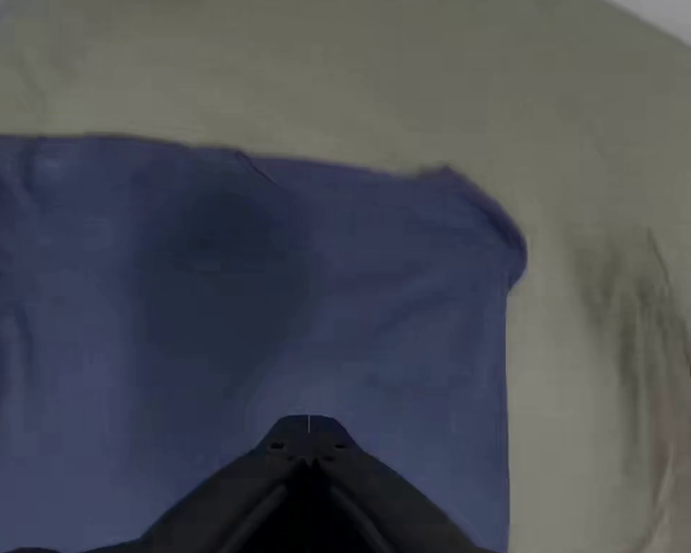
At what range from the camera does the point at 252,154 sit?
12.17 inches

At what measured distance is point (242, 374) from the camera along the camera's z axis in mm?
238

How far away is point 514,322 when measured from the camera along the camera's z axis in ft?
0.95

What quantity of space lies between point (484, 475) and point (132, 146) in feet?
1.18

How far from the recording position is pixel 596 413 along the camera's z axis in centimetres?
27.0

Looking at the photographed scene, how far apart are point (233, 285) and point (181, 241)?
51 mm

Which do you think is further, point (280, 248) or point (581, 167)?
point (581, 167)

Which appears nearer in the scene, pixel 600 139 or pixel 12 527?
pixel 12 527

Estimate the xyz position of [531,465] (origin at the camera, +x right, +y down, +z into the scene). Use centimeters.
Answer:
(13.2, 13.3, 24.8)

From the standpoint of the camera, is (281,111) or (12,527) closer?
(12,527)

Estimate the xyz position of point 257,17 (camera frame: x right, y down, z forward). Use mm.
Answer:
(-99, -305, 402)

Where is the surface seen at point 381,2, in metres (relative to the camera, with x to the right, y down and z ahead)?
(0.056, -0.366, 0.459)

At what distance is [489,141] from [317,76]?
182mm

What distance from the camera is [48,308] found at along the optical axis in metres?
0.23

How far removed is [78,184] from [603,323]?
1.473 feet

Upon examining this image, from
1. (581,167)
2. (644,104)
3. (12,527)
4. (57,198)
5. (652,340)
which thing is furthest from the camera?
(644,104)

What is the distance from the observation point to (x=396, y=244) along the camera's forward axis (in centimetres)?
28.5

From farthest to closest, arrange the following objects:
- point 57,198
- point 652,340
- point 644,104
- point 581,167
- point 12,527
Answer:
point 644,104 > point 581,167 > point 652,340 > point 57,198 > point 12,527

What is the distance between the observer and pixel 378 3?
457 millimetres

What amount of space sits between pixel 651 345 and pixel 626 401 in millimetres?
66

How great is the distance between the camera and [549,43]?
0.50 metres

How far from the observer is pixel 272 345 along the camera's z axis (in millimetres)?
249

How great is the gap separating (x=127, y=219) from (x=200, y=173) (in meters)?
0.07
